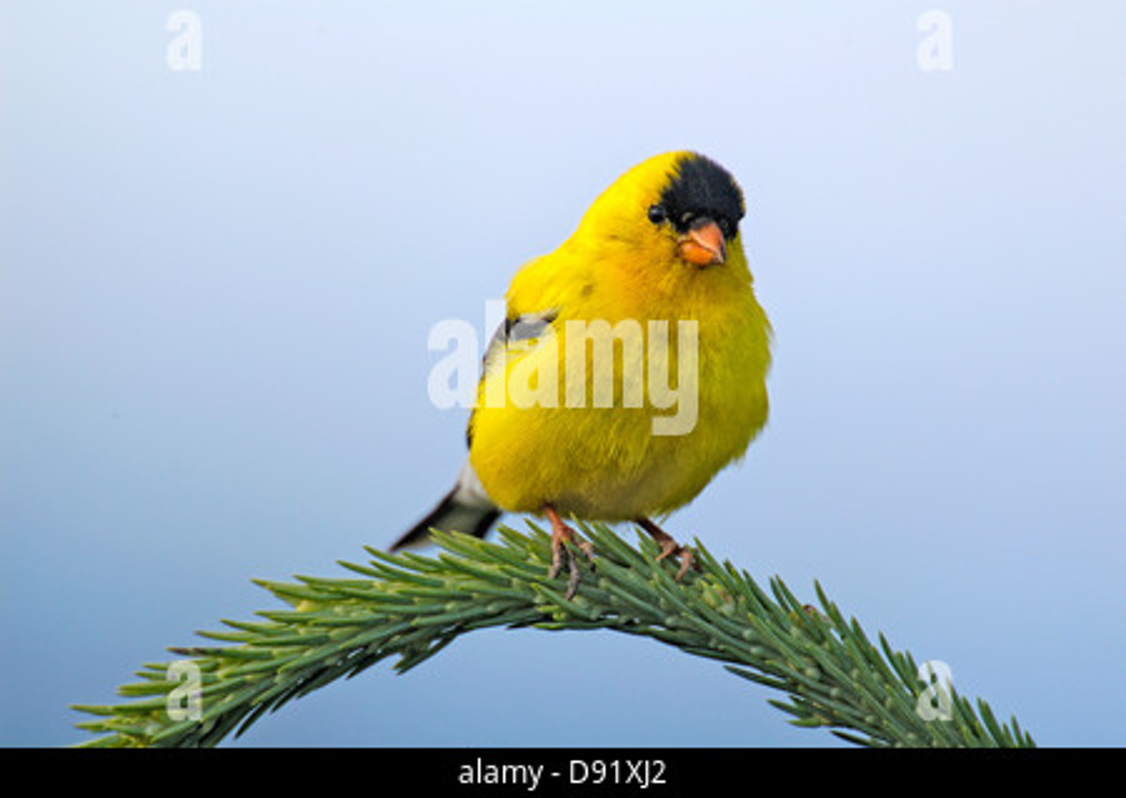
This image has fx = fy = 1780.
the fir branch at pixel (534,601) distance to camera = 318mm
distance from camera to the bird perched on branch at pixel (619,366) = 351mm
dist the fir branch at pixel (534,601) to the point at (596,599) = 11mm
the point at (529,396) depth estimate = 357mm
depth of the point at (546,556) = 329mm
